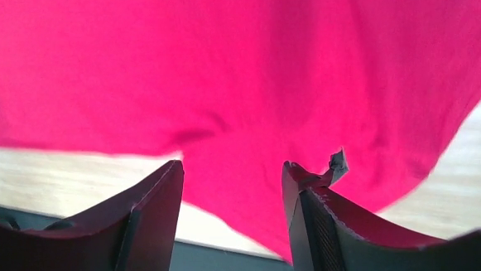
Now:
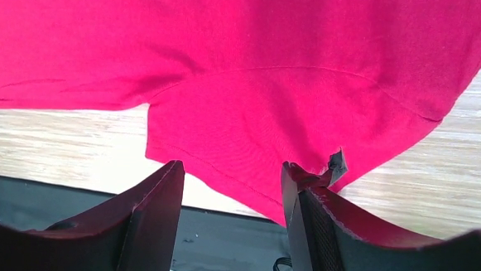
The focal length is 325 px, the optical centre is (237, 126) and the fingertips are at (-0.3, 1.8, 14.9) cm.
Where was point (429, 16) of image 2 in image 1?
[413, 80]
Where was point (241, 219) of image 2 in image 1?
[257, 260]
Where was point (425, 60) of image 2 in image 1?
[413, 120]
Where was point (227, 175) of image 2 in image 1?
[246, 217]
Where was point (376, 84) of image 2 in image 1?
[373, 142]
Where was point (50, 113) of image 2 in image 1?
[94, 160]
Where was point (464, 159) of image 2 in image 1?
[450, 208]
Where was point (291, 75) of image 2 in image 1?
[303, 133]
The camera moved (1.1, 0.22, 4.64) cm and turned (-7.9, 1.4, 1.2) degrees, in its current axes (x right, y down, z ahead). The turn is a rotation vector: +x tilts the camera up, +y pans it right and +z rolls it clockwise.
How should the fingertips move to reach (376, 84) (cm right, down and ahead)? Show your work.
Same point in image 1: (373, 142)
Lens distortion: small
Without the rotation = (373, 142) rotated by (7.9, -1.4, -1.2) degrees = (364, 94)
Shift in x = 364 - 376 = -12 px
Pixels from centre = 364 - 237 = 127 px
Depth = (focal length * move right - pixels from centre * move ahead) / shift = (325 * 1.1 - 127 * 4.64) / (-12) = (357.5 - 589.28) / (-12) = -231.78 / (-12) = 19.3 cm
Right of the camera = (x - centre x) * depth / focal length = (376 - 237) * 19.3 / 325 = 8.3 cm
Down from the camera = (y - centre y) * depth / focal length = (84 - 126) * 19.3 / 325 = -2.5 cm
Offset = (right, down, depth) - fingertips = (8.3, -2.5, 19.3) - (-0.3, 1.8, 14.9) = (8.6, -4.3, 4.4) cm
Would the fingertips close on that exact spot? no
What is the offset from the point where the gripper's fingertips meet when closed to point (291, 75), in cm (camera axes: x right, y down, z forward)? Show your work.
Same point in image 1: (303, 133)
Lens distortion: small
Without the rotation = (303, 133) rotated by (7.9, -1.4, -1.2) degrees = (295, 87)
Shift in y = 87 - 75 = 12 px
Pixels from centre = 87 - 126 = -39 px
Depth = (focal length * move down - pixels from centre * move ahead) / shift = (325 * 0.22 - (-39) * 4.64) / 12 = (71.5 - (-180.96)) / 12 = 252.46 / 12 = 21.0 cm
Right of the camera = (x - centre x) * depth / focal length = (291 - 237) * 21.0 / 325 = 3.5 cm
Down from the camera = (y - centre y) * depth / focal length = (75 - 126) * 21.0 / 325 = -3.3 cm
Offset = (right, down, depth) - fingertips = (3.5, -3.3, 21.0) - (-0.3, 1.8, 14.9) = (3.8, -5.1, 6.1) cm
Would the fingertips close on that exact spot? no
